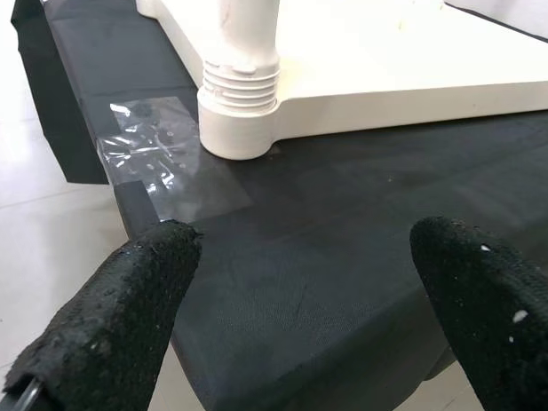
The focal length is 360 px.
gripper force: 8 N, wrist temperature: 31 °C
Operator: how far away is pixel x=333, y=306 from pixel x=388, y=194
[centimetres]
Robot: 10.5 cm
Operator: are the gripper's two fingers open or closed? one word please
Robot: open
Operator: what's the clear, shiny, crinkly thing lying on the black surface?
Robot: it looks like a piece of clear plastic, maybe a bag.
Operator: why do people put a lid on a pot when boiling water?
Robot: it traps the heat so the water boils faster.
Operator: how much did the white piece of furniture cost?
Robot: can't tell from the photo
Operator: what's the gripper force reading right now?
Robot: 8 N
